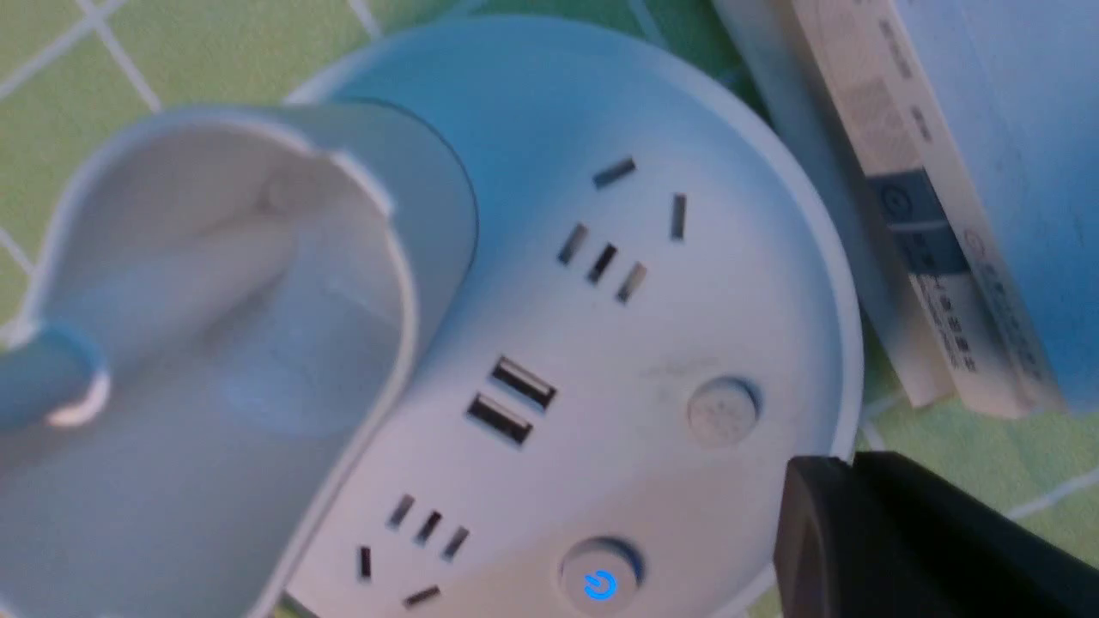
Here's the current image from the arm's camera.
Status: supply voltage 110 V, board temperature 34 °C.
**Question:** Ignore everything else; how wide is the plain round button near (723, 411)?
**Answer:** 1.2cm.

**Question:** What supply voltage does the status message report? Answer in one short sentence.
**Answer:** The supply voltage is 110 V.

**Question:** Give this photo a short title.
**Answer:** Round Power Strip Seen From Above

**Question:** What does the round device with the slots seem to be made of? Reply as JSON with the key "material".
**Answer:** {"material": "plastic"}

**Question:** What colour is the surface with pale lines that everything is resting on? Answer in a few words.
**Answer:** Yellowish green

